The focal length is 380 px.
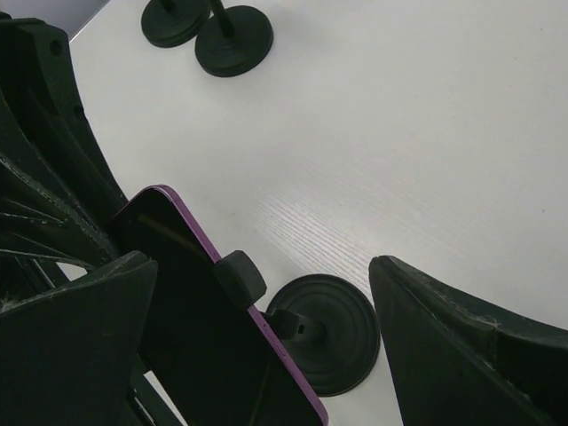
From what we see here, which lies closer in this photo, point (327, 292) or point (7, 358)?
point (7, 358)

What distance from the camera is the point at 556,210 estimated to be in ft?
1.19

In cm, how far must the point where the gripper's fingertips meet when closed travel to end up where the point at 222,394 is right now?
8.4

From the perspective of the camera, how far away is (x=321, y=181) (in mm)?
429

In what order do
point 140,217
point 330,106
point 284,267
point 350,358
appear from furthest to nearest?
point 330,106 → point 284,267 → point 350,358 → point 140,217

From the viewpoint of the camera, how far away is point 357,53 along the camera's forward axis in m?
0.47

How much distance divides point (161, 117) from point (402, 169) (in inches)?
12.78

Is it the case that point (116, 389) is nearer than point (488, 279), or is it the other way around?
point (116, 389)

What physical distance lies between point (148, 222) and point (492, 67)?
1.365ft

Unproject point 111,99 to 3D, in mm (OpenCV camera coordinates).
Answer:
(-256, -168, 553)

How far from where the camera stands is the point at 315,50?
0.49 metres

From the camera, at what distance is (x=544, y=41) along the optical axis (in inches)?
16.59

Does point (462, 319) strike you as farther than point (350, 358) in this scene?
No

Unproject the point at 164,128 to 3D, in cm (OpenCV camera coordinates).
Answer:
(-16.2, -11.5, 51.0)

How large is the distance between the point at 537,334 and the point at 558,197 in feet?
1.19

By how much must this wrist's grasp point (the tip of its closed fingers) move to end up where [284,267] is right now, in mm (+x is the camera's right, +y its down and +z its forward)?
(9, 40, 257)

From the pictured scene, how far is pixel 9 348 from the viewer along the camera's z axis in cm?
6.3

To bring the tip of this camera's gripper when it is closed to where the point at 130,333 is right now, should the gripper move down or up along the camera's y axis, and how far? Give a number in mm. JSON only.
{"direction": "down", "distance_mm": 21}

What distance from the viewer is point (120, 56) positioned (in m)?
0.58

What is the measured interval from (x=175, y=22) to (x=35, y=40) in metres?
0.43

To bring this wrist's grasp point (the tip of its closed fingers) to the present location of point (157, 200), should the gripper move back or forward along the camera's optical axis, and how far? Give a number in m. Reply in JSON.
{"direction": "forward", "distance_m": 0.029}

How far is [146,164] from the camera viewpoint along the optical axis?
19.57 inches

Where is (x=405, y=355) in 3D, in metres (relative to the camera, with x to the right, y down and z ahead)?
(0.035, 0.042, 0.113)

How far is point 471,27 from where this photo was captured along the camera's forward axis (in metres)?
0.45

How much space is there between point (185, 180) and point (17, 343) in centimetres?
42.1

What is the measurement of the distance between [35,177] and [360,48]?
0.42 metres

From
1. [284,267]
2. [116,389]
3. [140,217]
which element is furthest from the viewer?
[284,267]
